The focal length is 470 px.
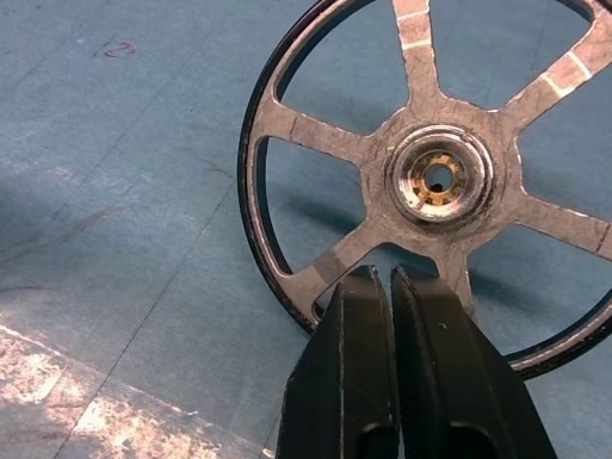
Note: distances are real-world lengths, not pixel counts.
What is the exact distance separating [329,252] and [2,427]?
82 mm

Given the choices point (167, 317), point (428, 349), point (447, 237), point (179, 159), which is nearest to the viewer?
point (428, 349)

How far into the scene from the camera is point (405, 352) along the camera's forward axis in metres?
0.076

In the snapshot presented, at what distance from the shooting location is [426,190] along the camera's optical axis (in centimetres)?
9.9

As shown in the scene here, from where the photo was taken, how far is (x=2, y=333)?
11.7 cm

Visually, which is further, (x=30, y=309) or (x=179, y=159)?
(x=179, y=159)

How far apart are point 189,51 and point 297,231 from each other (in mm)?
80

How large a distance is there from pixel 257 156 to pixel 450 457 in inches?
2.89

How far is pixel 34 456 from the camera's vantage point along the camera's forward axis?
0.346 feet

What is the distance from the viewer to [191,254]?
0.417 feet

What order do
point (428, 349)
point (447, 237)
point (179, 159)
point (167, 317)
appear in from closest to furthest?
point (428, 349)
point (447, 237)
point (167, 317)
point (179, 159)

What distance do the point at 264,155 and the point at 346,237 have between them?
0.027 meters

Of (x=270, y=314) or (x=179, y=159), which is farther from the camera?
(x=179, y=159)

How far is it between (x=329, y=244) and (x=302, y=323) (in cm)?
2.4

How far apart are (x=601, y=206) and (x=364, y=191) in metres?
0.087

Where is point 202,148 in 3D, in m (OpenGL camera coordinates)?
(-0.031, 0.025, -0.144)

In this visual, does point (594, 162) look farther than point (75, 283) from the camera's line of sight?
Yes

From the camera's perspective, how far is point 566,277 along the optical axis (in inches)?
5.00

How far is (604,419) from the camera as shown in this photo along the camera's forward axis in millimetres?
110

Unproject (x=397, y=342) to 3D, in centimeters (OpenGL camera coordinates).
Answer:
(1.6, -2.0, -8.3)

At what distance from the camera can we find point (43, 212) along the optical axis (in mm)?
132

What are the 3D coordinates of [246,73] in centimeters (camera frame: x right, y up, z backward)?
(-2.0, 5.3, -16.0)

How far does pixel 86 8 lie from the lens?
171mm
